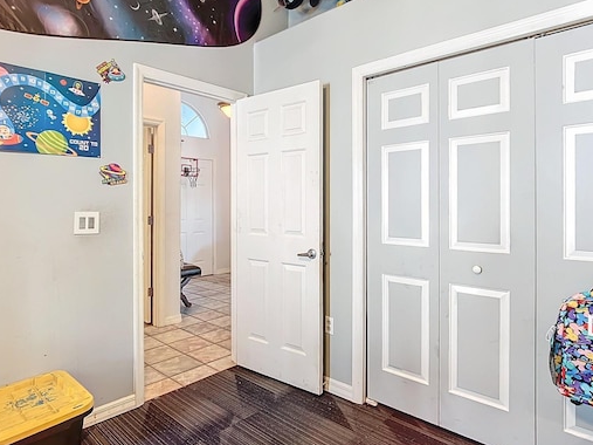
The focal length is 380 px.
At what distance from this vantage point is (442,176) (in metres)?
2.03

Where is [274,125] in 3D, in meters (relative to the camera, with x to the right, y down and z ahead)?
(-0.16, -0.68, 2.63)

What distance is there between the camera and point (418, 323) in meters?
2.17

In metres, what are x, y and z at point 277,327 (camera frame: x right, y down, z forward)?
(-0.13, 0.72, 2.70)

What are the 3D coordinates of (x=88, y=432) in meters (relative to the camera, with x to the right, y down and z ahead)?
(-1.13, 1.14, 2.15)

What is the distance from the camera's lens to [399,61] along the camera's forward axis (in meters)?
2.12

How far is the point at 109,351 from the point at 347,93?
7.00 feet

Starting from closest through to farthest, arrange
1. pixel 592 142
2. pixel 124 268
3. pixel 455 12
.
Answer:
pixel 592 142 → pixel 455 12 → pixel 124 268

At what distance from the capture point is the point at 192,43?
255 cm

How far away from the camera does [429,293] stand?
211 cm

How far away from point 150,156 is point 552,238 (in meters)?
3.50

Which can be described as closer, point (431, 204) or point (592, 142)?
point (592, 142)

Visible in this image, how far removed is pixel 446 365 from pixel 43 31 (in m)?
2.76

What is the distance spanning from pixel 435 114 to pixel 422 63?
31 centimetres

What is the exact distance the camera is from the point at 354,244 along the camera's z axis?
7.83ft

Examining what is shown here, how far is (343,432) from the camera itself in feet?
7.00

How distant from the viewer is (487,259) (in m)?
1.91

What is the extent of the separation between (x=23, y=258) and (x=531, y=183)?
2508 millimetres

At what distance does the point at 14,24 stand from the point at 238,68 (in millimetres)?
1400

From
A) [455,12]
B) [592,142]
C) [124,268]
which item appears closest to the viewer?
[592,142]

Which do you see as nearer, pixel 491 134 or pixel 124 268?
pixel 491 134

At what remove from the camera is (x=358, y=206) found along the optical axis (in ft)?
7.74

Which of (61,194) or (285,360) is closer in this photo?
(61,194)
